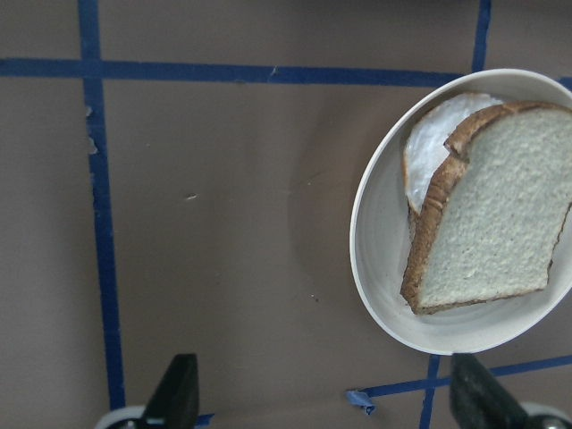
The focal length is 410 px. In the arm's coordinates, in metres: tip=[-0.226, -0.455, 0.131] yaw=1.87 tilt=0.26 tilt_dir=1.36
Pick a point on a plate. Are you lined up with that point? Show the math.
Plate: pixel (479, 326)
Spot straight below the gripper: (267, 262)
Gap right in the picture ≈ 0.161 m
Gap up in the picture ≈ -0.066 m
Picture right, in the arm's axes = (cos(yaw), sin(yaw)) = (cos(1.87), sin(1.87)) = (-0.295, 0.956)
Picture up, in the arm's axes = (-sin(yaw), cos(yaw)) = (-0.956, -0.295)
Move = gap right × picture right + gap up × picture up = 0.161 × (-0.295, 0.956) + (-0.066) × (-0.956, -0.295) = (0.016, 0.173) m
Target = tip + move = (-0.226, -0.455) + (0.016, 0.173) = (-0.210, -0.282) m
Distance to move = √(0.016² + 0.173²) = 0.174 m
Lined up (within 0.02 m)? 0.174 ≥ 0.02, so no
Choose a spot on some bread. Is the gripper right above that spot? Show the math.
Bread: pixel (495, 209)
Spot straight below the gripper: (267, 262)
Gap right in the picture ≈ 0.138 m
Gap up in the picture ≈ 0.034 m
Picture right, in the arm's axes = (cos(yaw), sin(yaw)) = (cos(1.87), sin(1.87)) = (-0.295, 0.956)
Picture up, in the arm's axes = (-sin(yaw), cos(yaw)) = (-0.956, -0.295)
Move = gap right × picture right + gap up × picture up = 0.138 × (-0.295, 0.956) + 0.034 × (-0.956, -0.295) = (-0.073, 0.122) m
Target = tip + move = (-0.226, -0.455) + (-0.073, 0.122) = (-0.299, -0.333) m
Distance to move = √((-0.073)² + 0.122²) = 0.142 m
Lined up (within 0.02 m)? 0.142 ≥ 0.02, so no
